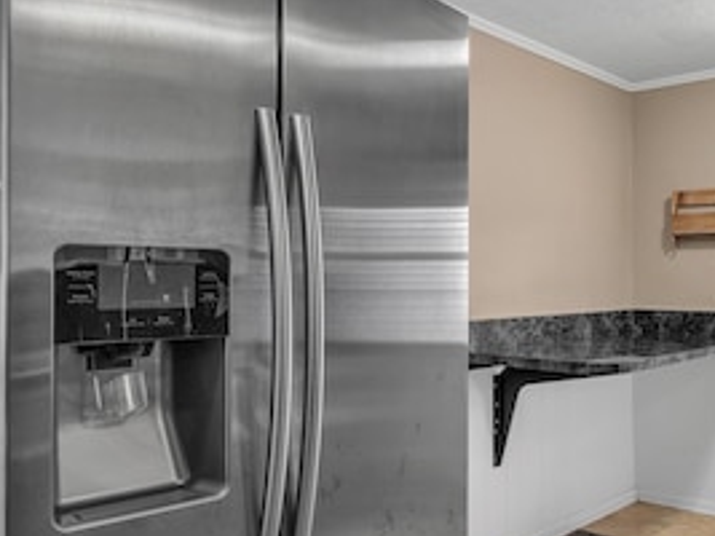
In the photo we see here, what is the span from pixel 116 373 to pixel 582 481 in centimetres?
314

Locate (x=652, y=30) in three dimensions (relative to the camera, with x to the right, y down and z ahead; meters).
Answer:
(1.31, -1.05, 3.42)

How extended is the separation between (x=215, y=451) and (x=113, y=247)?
0.36 meters

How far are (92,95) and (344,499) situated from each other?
80 centimetres

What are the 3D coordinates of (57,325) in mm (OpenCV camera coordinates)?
(-398, 79, 1128)

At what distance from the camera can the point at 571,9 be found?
3.20 metres

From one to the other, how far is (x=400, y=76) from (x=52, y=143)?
0.69 metres

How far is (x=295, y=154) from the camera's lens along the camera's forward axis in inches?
52.5

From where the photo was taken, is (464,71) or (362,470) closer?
(362,470)

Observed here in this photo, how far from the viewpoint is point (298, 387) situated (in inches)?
52.9

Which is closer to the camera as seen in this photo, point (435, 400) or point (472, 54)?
point (435, 400)

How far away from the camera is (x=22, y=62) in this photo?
1085 mm

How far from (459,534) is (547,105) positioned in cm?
257

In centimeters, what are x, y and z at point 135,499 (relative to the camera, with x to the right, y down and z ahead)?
(-33, 35, 124)

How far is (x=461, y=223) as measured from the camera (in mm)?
1687

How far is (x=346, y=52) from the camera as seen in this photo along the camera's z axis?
145cm

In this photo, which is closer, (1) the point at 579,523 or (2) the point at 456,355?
(2) the point at 456,355

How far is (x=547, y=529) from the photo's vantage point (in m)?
3.65

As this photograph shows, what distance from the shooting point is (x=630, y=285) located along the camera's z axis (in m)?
4.30

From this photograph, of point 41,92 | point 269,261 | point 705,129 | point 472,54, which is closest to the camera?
point 41,92

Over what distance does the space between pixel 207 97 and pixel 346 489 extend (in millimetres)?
722

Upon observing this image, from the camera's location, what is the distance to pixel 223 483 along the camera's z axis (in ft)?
4.17

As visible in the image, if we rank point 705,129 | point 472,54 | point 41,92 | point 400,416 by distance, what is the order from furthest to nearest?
point 705,129, point 472,54, point 400,416, point 41,92
